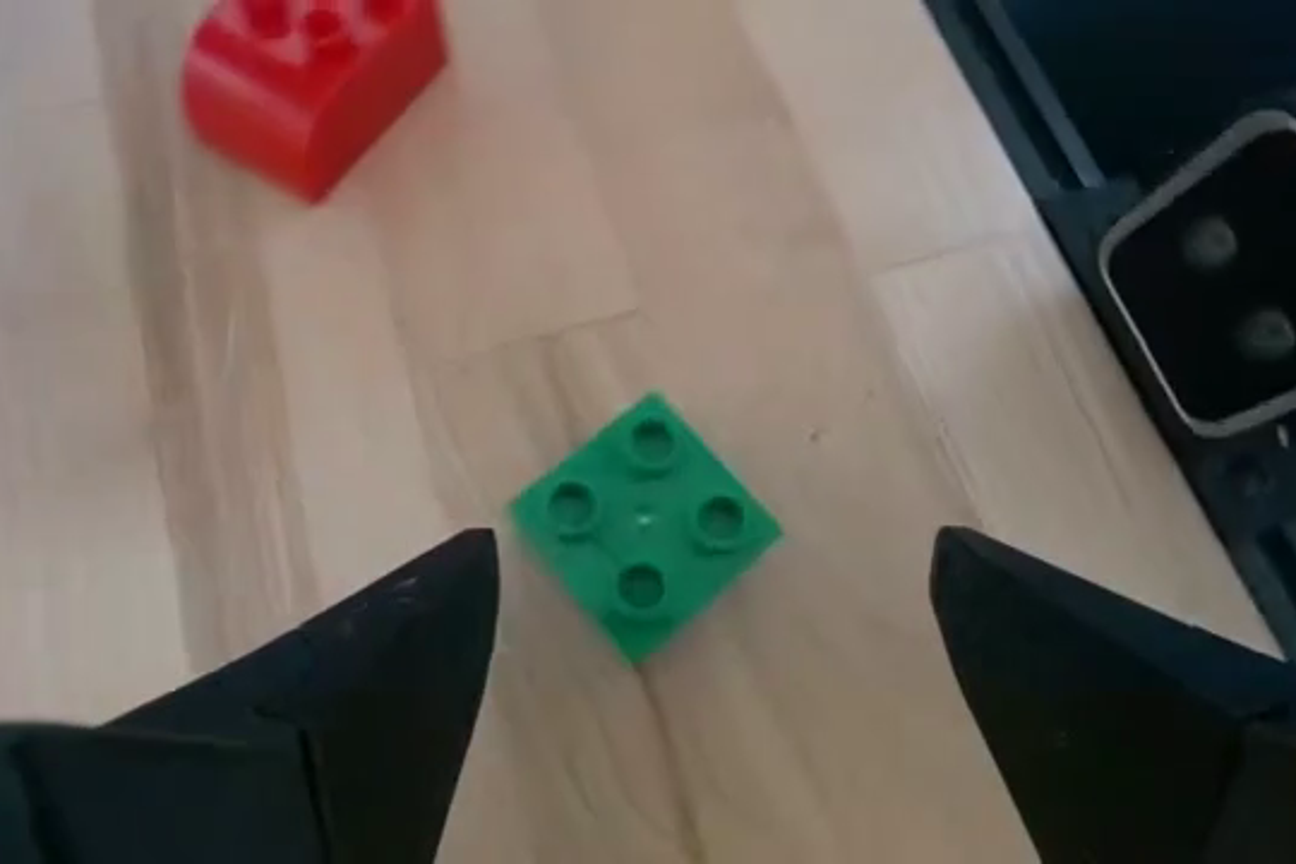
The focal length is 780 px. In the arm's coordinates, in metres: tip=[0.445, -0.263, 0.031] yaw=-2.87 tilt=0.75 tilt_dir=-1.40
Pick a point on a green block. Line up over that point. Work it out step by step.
Green block: at (646, 526)
Where the gripper would land: (699, 594)
Gap right in the image ≈ -0.008 m
Gap up in the image ≈ 0.011 m
Image right, in the arm's axes = (cos(yaw), sin(yaw)) = (cos(-2.87), sin(-2.87)) = (-0.963, -0.268)
Image up, in the arm's axes = (-sin(yaw), cos(yaw)) = (0.268, -0.963)
Move = gap right · image right + gap up · image up = -0.008 · (-0.963, -0.268) + 0.011 · (0.268, -0.963) = (0.011, -0.008) m
Target = tip + move = (0.445, -0.263) + (0.011, -0.008) = (0.456, -0.271) m
Length of the move = √(0.011² + (-0.008)²) = 0.014 m
Lined up to begin with (within 0.02 m)? 0.014 < 0.02, so yes
